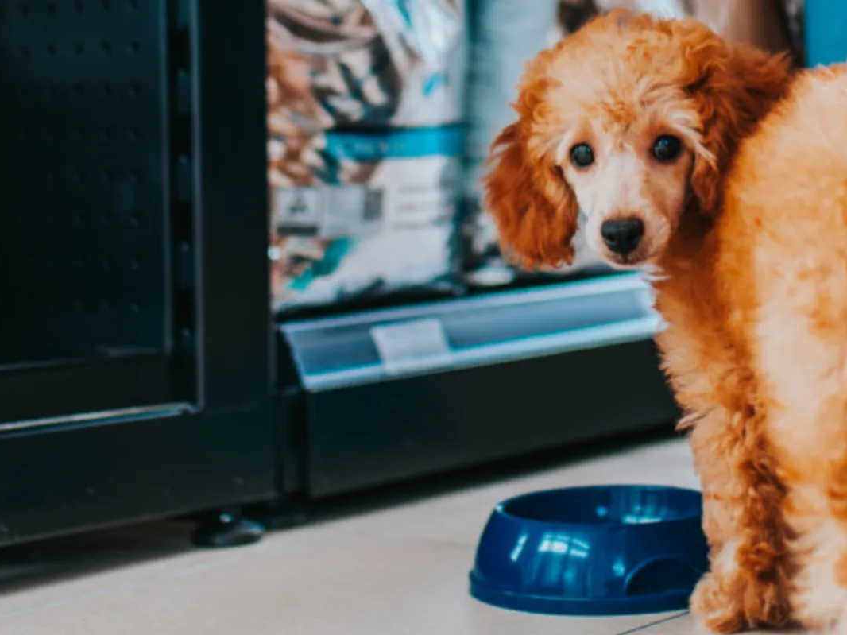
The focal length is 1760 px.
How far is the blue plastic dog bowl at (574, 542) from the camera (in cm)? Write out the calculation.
Opposite edges: (476, 549), (708, 549)
Actual size ~ 19.7 cm
Apparent size = 708 - 476 = 232 px
Distance = focal length * actual size / apparent size = 1760 * 19.7 / 232 = 149.4 cm
